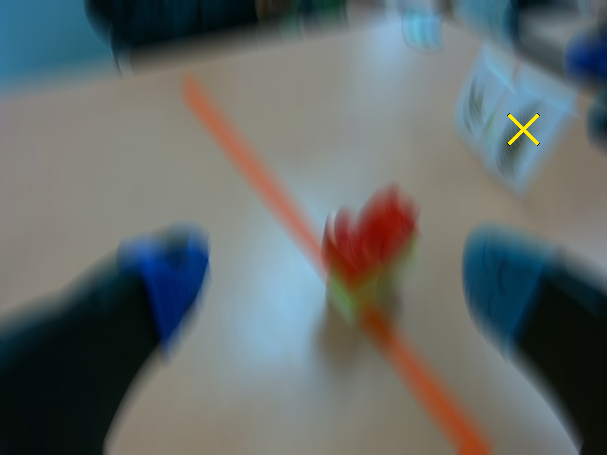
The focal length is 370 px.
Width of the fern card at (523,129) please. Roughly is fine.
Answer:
6 cm
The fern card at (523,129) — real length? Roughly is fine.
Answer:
10 cm
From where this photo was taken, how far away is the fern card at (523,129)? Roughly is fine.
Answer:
41 cm
